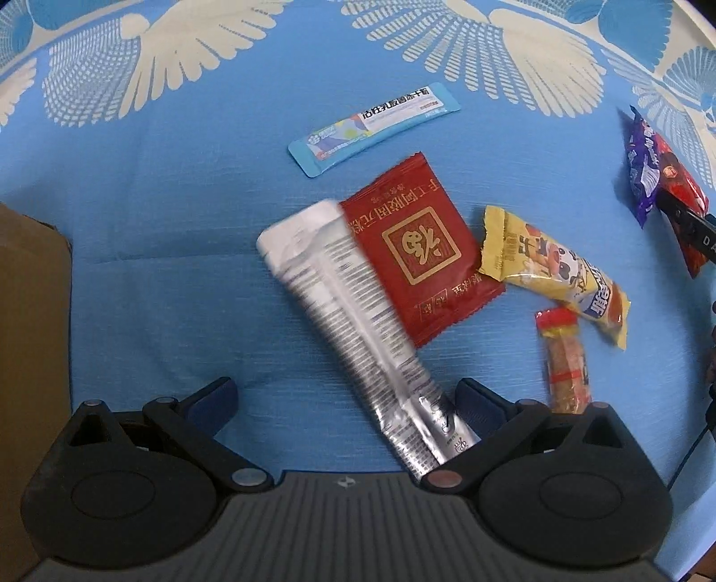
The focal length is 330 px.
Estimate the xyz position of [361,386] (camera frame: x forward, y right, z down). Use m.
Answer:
(0.135, 0.005, 0.036)

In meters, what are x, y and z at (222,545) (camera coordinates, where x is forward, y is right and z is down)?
(0.039, -0.020, 0.039)

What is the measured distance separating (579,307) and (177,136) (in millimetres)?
243

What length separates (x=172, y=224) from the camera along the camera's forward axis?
149mm

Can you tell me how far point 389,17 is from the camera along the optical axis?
0.181 m

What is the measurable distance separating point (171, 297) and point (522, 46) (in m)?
0.312

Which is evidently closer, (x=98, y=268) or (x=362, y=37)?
(x=98, y=268)

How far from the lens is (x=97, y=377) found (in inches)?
5.28

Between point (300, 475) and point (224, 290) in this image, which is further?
point (224, 290)

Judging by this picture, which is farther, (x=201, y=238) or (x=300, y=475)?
(x=201, y=238)

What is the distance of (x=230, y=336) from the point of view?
0.465 ft

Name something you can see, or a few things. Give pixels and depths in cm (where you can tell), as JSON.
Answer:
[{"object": "light blue stick pack", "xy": [374, 128], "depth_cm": 16.2}, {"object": "yellow snack bar", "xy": [560, 273], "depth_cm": 14.0}, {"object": "small red-and-brown snack", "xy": [566, 358], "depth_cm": 14.6}, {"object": "long silver packet", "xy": [354, 331], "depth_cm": 13.5}, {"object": "purple bar", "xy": [642, 166]}, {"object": "red square sachet", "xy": [425, 251], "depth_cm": 14.7}]

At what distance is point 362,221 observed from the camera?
5.92 inches

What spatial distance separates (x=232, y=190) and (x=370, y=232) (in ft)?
0.238

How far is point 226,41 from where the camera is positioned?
0.172 metres

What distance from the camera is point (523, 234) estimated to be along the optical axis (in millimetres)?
147

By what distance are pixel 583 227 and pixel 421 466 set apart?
0.164 m

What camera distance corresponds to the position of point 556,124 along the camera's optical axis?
0.175 m
